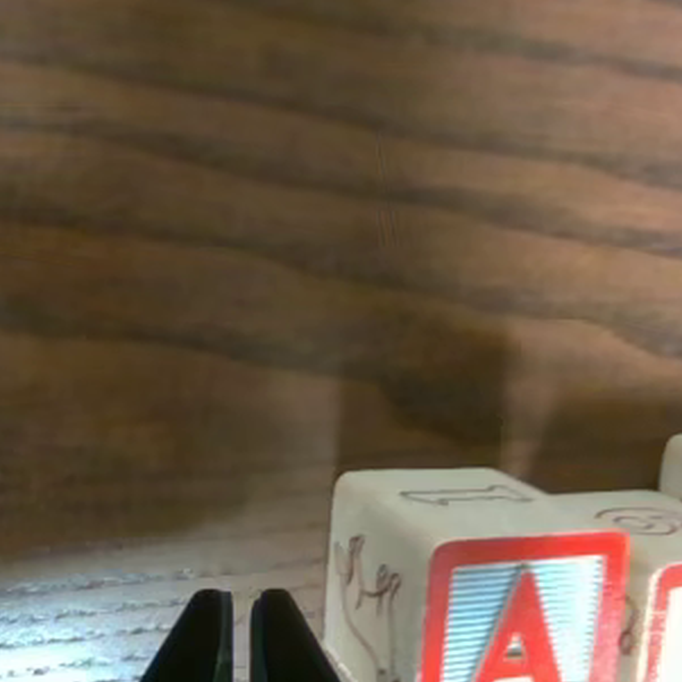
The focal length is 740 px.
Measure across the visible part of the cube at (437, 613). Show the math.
True span ≈ 4.0 cm
Edges: (327, 605), (616, 628)
Span in the image = √((616 - 327)² + (628 - 605)²) = 290 px
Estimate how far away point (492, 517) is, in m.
0.097
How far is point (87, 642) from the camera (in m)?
0.110
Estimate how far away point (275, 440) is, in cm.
11.3
